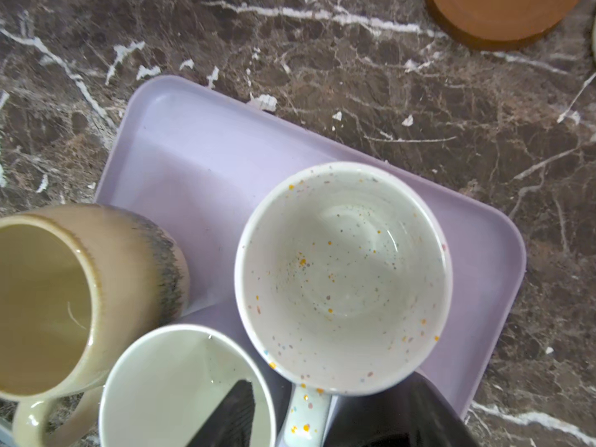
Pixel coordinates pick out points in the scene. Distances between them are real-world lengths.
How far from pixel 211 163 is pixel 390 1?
0.177 meters

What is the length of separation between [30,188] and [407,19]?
33.3cm

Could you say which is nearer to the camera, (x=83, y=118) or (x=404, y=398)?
(x=404, y=398)

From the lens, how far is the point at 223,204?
227 mm

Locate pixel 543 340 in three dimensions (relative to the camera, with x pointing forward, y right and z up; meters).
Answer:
(0.177, 0.171, -0.076)

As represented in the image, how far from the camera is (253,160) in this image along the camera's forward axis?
22.3 cm

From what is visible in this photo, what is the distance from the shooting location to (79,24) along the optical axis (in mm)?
264

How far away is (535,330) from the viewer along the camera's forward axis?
0.178m

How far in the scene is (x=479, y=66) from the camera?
0.194 meters

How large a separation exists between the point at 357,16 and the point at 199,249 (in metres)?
0.206

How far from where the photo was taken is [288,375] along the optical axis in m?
0.117

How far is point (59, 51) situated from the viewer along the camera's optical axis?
0.267 meters

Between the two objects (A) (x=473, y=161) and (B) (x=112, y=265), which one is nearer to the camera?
(B) (x=112, y=265)

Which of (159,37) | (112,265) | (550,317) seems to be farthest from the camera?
(159,37)

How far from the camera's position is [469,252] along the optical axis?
0.611ft

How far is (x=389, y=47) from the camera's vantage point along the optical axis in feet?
0.683

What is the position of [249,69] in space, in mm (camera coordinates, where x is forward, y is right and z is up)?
(231, -37, 113)

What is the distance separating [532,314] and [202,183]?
25.9 centimetres

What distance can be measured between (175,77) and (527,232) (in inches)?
10.89

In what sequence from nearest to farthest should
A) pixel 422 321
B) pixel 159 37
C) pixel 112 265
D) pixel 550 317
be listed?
pixel 422 321, pixel 112 265, pixel 550 317, pixel 159 37

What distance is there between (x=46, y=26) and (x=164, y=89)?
130 mm

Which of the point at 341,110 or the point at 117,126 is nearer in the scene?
the point at 341,110

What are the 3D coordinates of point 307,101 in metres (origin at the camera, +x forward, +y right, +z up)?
(0.220, 0.009, 0.087)
